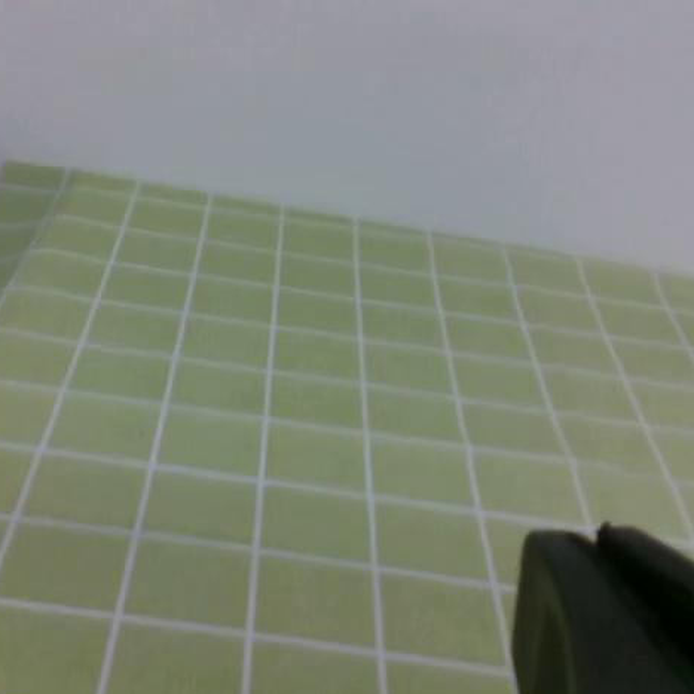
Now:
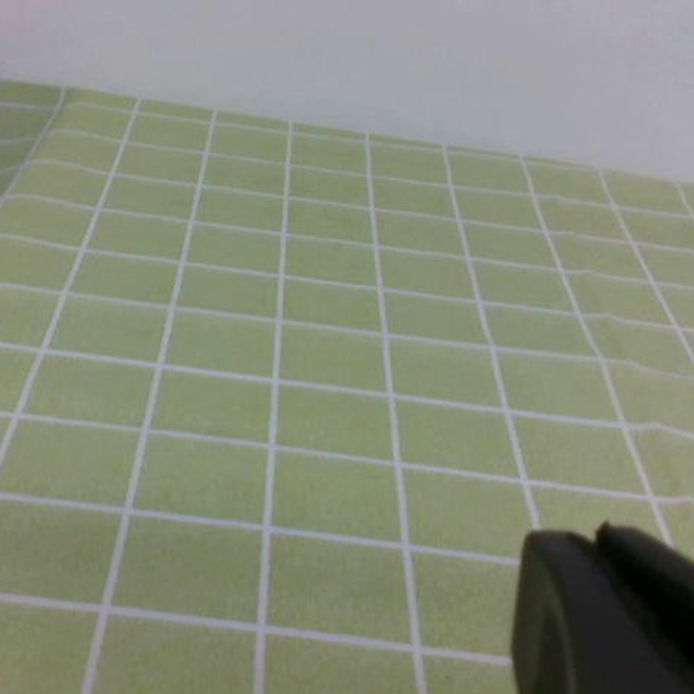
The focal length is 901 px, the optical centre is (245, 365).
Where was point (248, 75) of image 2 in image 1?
[243, 161]
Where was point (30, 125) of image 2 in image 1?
[33, 209]
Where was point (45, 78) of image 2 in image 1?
[48, 160]
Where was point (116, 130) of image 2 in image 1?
[116, 215]
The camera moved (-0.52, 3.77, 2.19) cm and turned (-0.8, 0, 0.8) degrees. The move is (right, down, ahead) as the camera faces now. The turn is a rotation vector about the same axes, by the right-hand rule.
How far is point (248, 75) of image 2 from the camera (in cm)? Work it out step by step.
In image 1: (243, 161)
Lens distortion: small
Without the rotation = (243, 161) rotated by (0.8, 0, -0.8) degrees = (240, 148)
Shift in y = 148 - 75 = 73 px
Pixels from centre = 148 - 365 = -217 px
Depth = (focal length * move down - pixels from centre * move ahead) / shift = (901 * 3.77 - (-217) * 2.19) / 73 = (3396.77 - (-475.23)) / 73 = 3872 / 73 = 53.0 cm
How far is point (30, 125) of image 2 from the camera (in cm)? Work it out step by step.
In image 1: (33, 209)
Lens distortion: small
Without the rotation = (33, 209) rotated by (0.8, 0, -0.8) degrees = (30, 199)
Shift in y = 199 - 125 = 74 px
Pixels from centre = 199 - 365 = -166 px
Depth = (focal length * move down - pixels from centre * move ahead) / shift = (901 * 3.77 - (-166) * 2.19) / 74 = (3396.77 - (-363.54)) / 74 = 3760.31 / 74 = 50.8 cm
